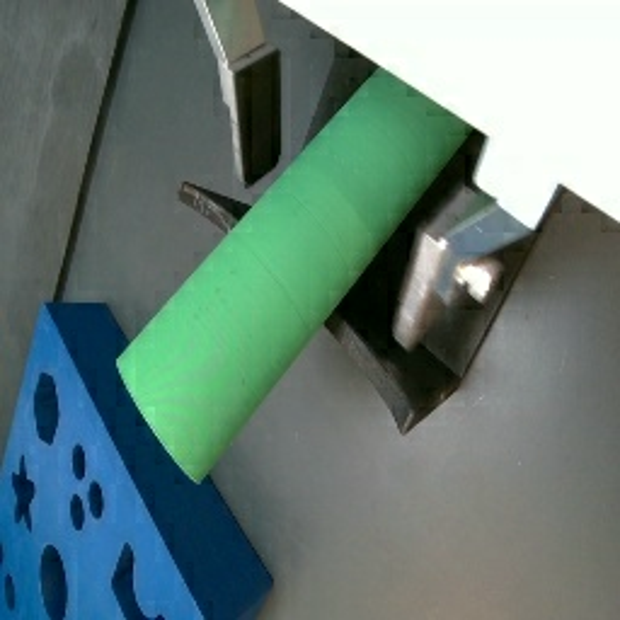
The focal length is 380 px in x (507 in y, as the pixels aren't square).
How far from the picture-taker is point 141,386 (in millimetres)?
112

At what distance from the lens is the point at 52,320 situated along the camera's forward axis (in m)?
0.282

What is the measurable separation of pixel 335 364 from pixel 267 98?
0.356ft

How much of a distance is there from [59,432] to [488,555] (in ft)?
0.922

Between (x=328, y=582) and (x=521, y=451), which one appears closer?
(x=521, y=451)

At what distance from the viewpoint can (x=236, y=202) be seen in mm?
184

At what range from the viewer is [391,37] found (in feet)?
0.245

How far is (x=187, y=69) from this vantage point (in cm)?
27.5

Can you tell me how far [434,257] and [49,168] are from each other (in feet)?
1.157

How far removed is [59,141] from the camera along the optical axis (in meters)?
0.327

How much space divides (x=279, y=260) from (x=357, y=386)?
97 mm

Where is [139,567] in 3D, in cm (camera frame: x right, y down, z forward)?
(-9.6, 11.3, 22.1)

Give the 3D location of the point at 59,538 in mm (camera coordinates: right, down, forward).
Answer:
(-177, 123, 273)

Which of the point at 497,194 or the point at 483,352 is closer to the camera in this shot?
the point at 497,194

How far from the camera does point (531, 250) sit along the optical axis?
0.157 metres

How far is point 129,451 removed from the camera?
0.239 meters

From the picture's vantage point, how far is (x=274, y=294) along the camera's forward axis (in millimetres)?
119

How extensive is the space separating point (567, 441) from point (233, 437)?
0.132 m

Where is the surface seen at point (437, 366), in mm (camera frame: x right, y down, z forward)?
(57, 17, 161)

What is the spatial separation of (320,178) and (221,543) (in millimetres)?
179

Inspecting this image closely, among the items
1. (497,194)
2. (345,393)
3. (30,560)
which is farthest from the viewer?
(30,560)

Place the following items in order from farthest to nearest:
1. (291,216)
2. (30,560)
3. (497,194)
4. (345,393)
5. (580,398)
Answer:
(30,560) → (345,393) → (580,398) → (291,216) → (497,194)

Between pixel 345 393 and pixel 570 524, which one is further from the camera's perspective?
pixel 345 393
